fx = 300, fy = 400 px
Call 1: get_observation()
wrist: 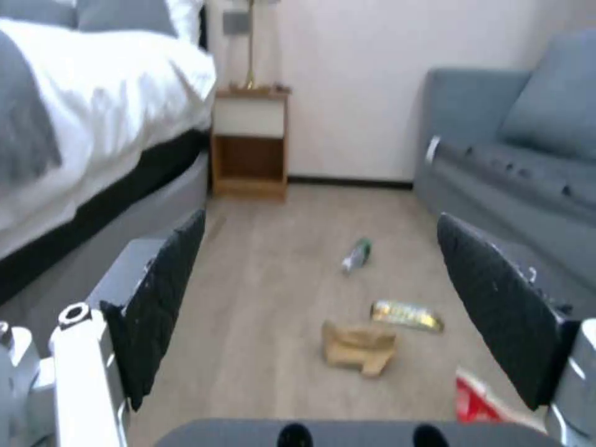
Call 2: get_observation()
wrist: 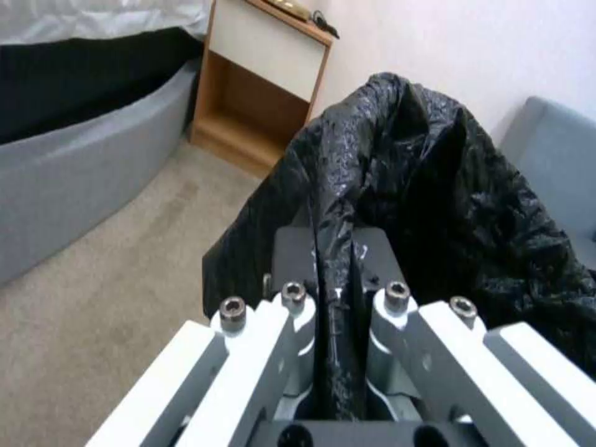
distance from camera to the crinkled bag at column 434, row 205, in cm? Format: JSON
{"value_cm": 20.6}
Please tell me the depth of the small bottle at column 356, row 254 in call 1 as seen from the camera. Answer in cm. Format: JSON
{"value_cm": 114.6}
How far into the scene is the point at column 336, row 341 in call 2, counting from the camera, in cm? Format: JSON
{"value_cm": 9.3}
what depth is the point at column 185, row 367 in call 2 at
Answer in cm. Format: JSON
{"value_cm": 6.9}
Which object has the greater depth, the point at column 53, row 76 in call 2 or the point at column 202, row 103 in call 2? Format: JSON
{"value": "point at column 202, row 103 in call 2"}
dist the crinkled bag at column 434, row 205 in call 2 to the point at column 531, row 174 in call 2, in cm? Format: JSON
{"value_cm": 132.2}
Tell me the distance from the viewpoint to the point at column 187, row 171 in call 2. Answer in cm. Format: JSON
{"value_cm": 101.4}
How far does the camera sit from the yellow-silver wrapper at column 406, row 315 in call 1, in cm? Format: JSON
{"value_cm": 91.5}
